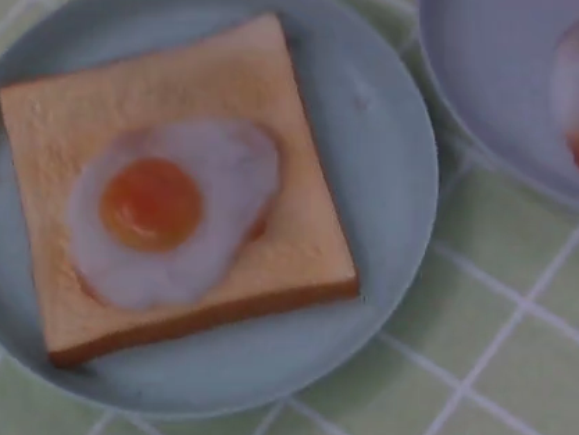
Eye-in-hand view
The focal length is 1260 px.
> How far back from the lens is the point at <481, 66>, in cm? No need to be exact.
51 cm
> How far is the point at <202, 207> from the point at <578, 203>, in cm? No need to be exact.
13 cm
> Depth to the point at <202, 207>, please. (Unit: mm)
468 mm
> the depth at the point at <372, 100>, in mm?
508 mm
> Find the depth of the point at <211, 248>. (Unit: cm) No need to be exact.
46 cm
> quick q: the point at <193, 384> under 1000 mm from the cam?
Yes
